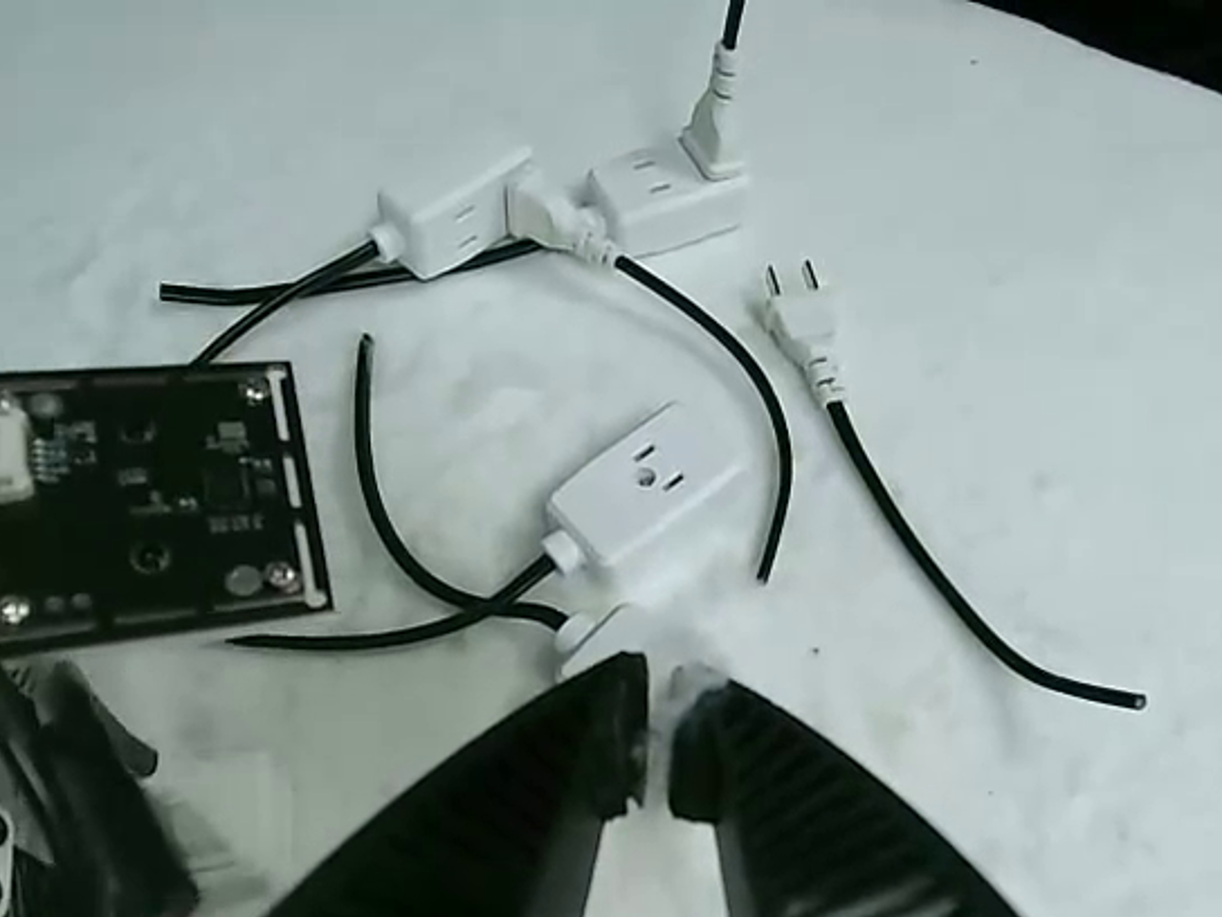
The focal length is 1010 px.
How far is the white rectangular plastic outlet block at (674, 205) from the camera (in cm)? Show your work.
True size ≈ 3.2 cm
Edge pixels: (655, 147), (687, 243)
Size in the image = sqrt((687 - 655)^2 + (243 - 147)^2) = 101 px
Depth = focal length * true size / size in the image = 1010 * 3.2 / 101 = 32.0 cm
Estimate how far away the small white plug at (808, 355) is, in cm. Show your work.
True size ≈ 3.8 cm
Edge pixels: (792, 288), (820, 404)
Size in the image = sqrt((820 - 792)^2 + (404 - 288)^2) = 119 px
Depth = focal length * true size / size in the image = 1010 * 3.8 / 119 = 32.3 cm
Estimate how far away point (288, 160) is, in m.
0.338
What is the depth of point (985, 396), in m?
0.315
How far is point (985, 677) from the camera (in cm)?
26.9
